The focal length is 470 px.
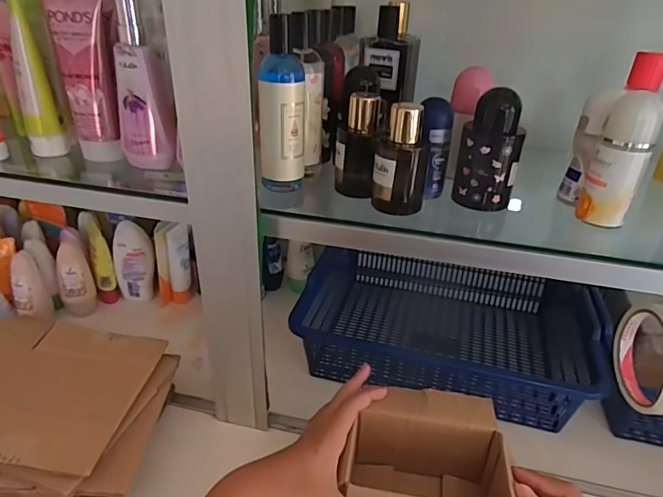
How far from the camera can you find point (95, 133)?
0.493m

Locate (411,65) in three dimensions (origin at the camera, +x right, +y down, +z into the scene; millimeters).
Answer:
(91, -207, 537)

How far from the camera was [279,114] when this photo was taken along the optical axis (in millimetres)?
408

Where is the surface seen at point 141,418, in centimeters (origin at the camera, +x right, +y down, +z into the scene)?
(-18.2, 16.3, 44.7)

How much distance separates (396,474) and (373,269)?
1.171 ft

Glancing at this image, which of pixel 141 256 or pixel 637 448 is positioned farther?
pixel 141 256

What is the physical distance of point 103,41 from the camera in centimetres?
45.6

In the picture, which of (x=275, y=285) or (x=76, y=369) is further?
(x=275, y=285)

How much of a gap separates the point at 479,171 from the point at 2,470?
47.3cm

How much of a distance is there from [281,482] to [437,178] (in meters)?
0.293

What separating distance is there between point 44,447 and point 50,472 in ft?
0.075

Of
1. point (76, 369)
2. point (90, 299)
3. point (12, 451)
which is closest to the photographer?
point (12, 451)

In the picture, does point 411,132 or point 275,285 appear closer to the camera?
point 411,132

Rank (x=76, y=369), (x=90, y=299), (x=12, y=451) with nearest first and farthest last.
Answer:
(x=12, y=451), (x=76, y=369), (x=90, y=299)

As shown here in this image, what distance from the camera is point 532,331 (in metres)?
0.667

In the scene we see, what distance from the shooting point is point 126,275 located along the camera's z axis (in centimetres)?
68.1

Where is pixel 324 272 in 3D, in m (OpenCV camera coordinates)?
(-0.009, 0.032, 0.618)

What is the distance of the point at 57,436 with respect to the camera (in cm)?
40.4

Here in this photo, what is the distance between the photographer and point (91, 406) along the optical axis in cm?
43.0

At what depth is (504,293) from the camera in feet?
2.413

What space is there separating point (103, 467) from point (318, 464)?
0.597 feet

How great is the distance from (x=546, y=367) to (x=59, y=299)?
663 millimetres

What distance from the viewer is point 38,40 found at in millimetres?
461
